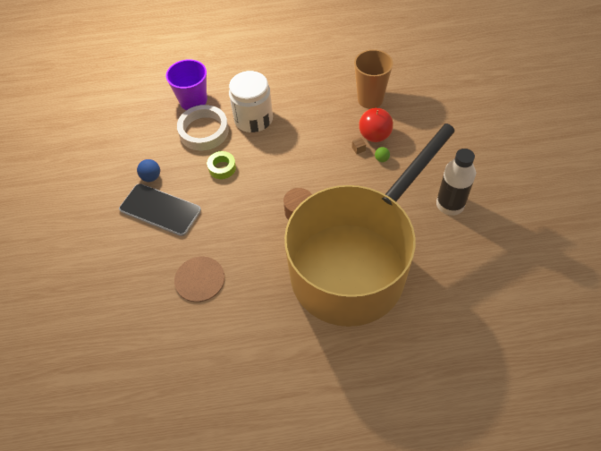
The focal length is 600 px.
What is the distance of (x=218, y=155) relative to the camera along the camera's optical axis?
1.136m

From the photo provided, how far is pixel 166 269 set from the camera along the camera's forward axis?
1.027m

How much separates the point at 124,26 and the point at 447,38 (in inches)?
28.92

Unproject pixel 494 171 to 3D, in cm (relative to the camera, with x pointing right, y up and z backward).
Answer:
(36.2, 10.1, -111.6)

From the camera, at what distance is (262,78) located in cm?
113.2

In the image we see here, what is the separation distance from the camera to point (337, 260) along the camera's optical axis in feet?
3.346

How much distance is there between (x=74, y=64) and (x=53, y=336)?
0.642m

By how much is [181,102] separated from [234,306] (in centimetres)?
46.0

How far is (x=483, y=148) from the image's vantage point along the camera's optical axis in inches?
45.10

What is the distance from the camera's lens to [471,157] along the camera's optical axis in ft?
3.158

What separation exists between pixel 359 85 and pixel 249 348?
0.553 meters

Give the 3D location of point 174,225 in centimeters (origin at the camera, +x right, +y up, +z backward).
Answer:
(-22.4, -0.1, -106.5)

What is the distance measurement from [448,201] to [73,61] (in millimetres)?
871

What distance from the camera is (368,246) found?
103.3cm

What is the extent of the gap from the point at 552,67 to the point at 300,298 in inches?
29.78

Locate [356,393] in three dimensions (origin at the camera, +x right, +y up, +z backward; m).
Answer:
(0.084, -0.253, -0.900)

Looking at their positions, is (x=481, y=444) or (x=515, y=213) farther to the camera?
(x=515, y=213)

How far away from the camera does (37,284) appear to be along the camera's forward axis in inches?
40.18

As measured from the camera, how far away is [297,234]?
39.20 inches
